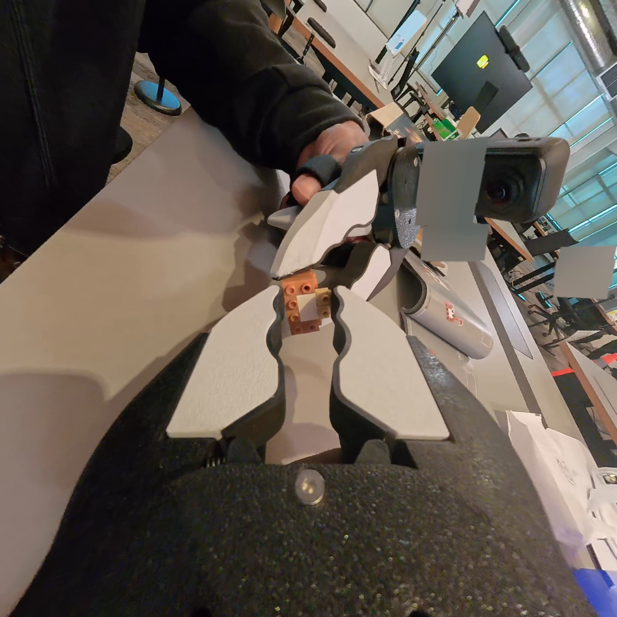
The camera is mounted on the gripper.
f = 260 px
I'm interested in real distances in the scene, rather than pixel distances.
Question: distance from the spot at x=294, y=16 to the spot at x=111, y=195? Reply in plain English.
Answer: distance from the spot at x=294, y=16 to the spot at x=111, y=195 is roughly 177.1 cm

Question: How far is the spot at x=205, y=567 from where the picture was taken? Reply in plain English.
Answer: The spot at x=205, y=567 appears at a camera distance of 4.0 cm.

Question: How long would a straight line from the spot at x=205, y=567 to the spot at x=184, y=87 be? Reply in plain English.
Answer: The straight-line distance between the spot at x=205, y=567 and the spot at x=184, y=87 is 33.5 cm.

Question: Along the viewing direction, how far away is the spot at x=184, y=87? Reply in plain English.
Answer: The camera sees the spot at x=184, y=87 at a depth of 24.3 cm.

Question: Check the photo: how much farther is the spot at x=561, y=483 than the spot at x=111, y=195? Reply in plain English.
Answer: How much farther the spot at x=561, y=483 is than the spot at x=111, y=195 from the camera: 9.5 cm.

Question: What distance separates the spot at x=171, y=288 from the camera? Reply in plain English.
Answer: The camera sees the spot at x=171, y=288 at a depth of 16.9 cm.

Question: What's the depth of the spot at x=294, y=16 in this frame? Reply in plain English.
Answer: Looking through the camera, the spot at x=294, y=16 is about 128.8 cm away.

